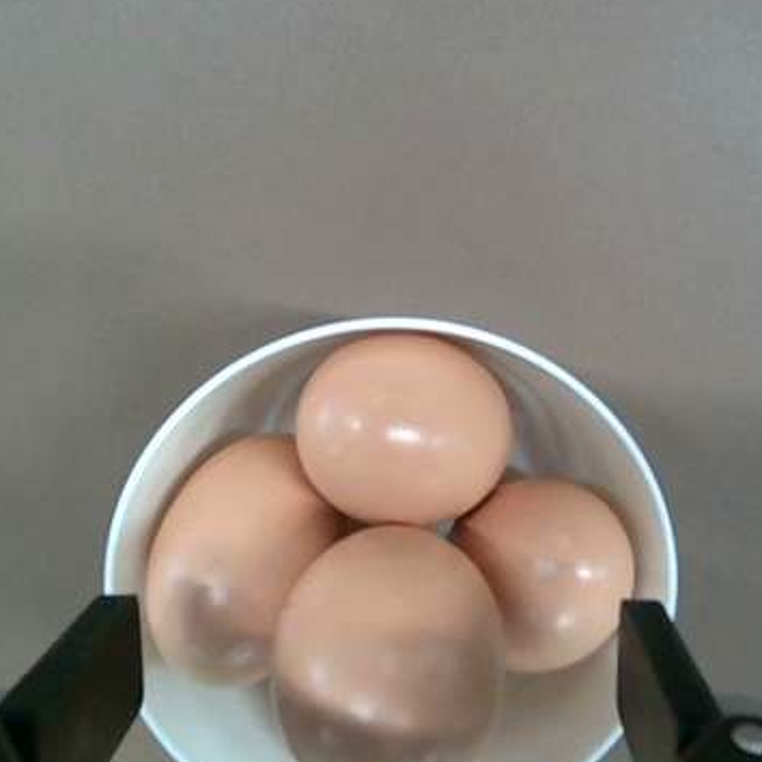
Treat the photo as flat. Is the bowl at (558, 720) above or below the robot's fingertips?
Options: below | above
below
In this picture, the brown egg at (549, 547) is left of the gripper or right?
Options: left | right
right
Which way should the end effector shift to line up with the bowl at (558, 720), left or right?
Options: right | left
right
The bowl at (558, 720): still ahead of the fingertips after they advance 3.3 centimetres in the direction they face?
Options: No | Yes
No
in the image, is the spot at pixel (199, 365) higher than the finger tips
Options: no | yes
yes
